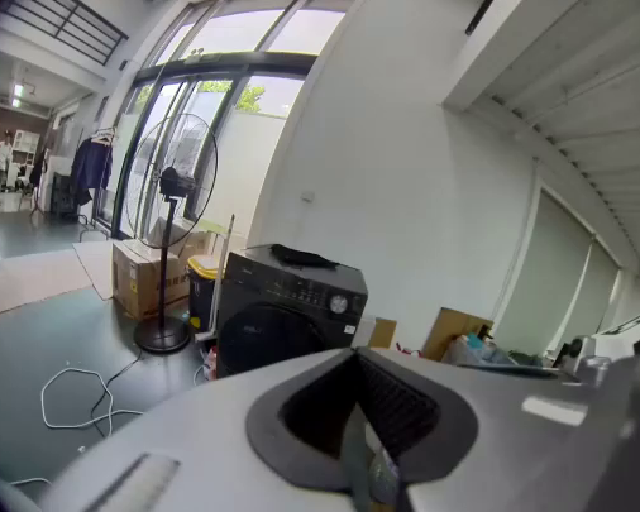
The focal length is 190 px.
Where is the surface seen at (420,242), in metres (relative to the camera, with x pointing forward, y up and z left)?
(1.268, 0.105, -0.734)

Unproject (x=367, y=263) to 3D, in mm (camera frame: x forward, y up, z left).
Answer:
(1351, -56, -344)

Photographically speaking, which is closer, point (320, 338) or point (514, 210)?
point (320, 338)

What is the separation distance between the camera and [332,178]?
1320mm

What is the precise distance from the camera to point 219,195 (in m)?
1.795

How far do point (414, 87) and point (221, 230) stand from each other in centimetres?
210.5

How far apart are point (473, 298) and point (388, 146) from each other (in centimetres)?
141.6

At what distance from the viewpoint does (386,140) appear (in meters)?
1.218

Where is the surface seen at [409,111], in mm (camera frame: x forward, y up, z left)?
(1154, 1128, -649)

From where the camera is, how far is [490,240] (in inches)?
46.01

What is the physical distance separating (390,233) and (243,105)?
193.3 centimetres

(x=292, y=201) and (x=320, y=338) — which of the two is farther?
(x=292, y=201)

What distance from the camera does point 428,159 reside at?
46.56 inches

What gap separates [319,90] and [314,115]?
9.70 inches

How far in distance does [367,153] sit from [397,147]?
23.5 centimetres

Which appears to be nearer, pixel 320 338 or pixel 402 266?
pixel 320 338

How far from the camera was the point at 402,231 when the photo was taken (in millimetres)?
1281

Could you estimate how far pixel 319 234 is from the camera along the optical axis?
1.383 meters

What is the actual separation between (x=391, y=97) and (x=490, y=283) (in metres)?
1.739

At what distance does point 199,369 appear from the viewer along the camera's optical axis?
3.239ft

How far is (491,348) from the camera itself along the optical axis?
1.110 meters
